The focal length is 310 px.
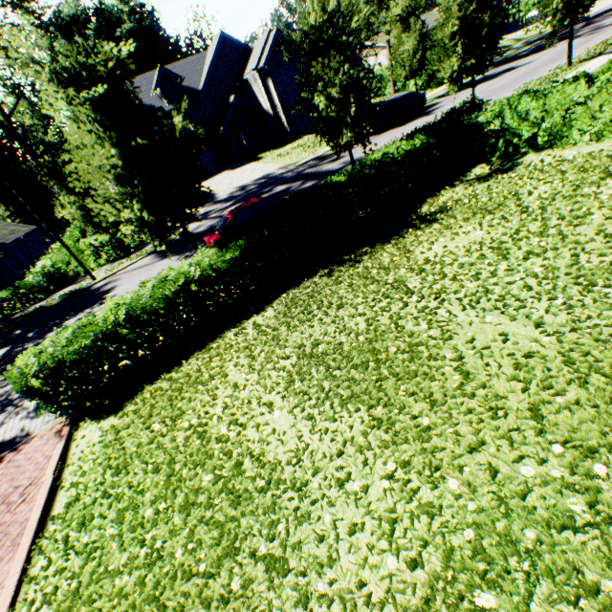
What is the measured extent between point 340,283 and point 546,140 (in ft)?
26.2

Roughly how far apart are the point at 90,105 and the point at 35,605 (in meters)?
9.20

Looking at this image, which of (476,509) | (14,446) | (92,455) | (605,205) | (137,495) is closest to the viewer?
(476,509)

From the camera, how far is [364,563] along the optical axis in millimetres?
2510

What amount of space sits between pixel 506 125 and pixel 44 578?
13973 millimetres

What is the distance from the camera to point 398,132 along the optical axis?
809 inches

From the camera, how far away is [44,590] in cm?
379

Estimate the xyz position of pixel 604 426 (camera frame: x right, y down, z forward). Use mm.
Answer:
(2401, 972, 2459)

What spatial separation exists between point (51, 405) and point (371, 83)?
13610 mm

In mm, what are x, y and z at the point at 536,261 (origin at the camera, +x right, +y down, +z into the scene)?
(3676, -708, 4871)

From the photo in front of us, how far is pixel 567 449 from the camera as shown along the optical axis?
2.46 m

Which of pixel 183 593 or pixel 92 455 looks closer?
pixel 183 593

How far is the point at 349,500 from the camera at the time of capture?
10.0 feet

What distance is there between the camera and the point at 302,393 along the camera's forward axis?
459cm

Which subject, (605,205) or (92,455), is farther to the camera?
(92,455)

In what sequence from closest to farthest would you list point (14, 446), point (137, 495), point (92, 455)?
point (137, 495), point (92, 455), point (14, 446)

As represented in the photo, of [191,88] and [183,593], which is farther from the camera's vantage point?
[191,88]

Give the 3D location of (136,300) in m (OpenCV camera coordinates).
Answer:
(-4.12, -0.13, 7.43)

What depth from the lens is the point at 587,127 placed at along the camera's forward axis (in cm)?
770

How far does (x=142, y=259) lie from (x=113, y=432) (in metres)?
14.7

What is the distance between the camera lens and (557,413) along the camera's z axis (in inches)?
107

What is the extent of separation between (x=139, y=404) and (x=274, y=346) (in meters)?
3.29

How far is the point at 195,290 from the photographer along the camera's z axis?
832 centimetres
